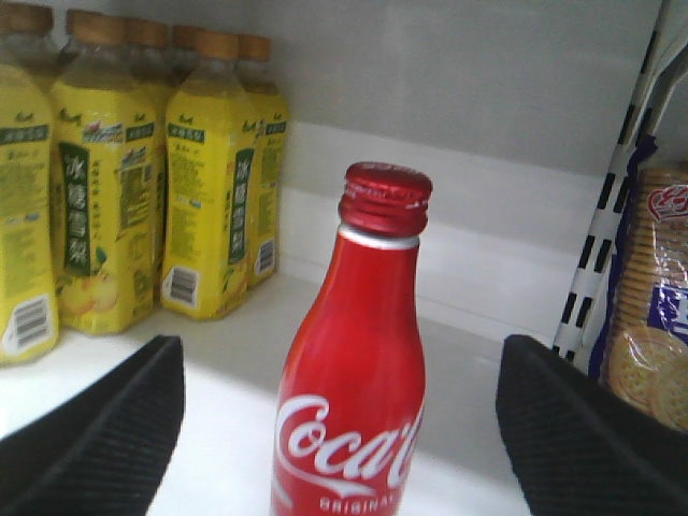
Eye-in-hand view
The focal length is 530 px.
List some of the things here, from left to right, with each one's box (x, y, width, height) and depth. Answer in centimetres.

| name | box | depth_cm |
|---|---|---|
| yellow juice bottle | [0, 41, 58, 322] | 34.0 |
| yellow juice bottle | [5, 2, 55, 93] | 36.2 |
| yellow juice bottle | [51, 13, 105, 321] | 34.8 |
| yellow juice bottle | [127, 18, 49, 283] | 40.8 |
| yellow juice bottle | [162, 30, 95, 289] | 38.6 |
| yellow juice bottle | [236, 34, 53, 254] | 45.0 |
| red coca-cola bottle | [271, 162, 161, 354] | 17.6 |
| packaged snack bag | [602, 166, 86, 265] | 33.3 |

